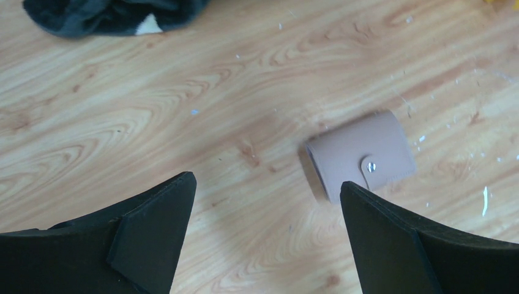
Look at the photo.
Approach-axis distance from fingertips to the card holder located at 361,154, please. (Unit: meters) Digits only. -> 0.099
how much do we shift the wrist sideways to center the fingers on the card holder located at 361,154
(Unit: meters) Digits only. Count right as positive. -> 0.103
